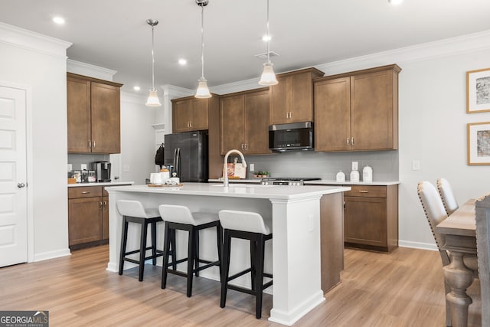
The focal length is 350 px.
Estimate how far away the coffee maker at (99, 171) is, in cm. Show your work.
Opposite edges: (101, 160), (101, 182)
Physical size ≈ 32.5 cm
Size in pixels = 182 - 160 = 22 px
Distance = focal length · physical size / size in pixels = 350 · 32.5 / 22 = 517.0 cm
